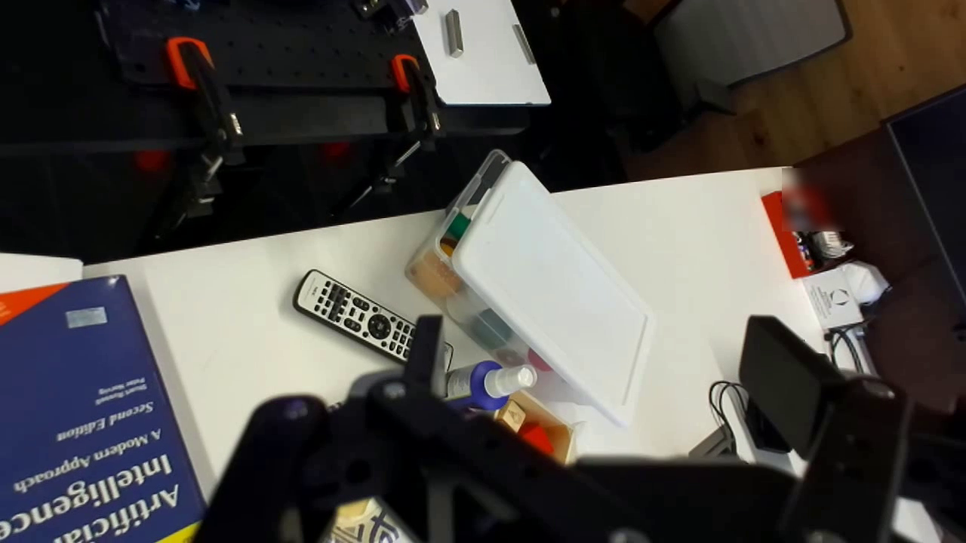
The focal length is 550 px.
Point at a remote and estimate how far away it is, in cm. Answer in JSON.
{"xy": [327, 300], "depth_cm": 61.7}
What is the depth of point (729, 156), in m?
2.315
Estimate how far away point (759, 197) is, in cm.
160.9
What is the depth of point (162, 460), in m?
0.457
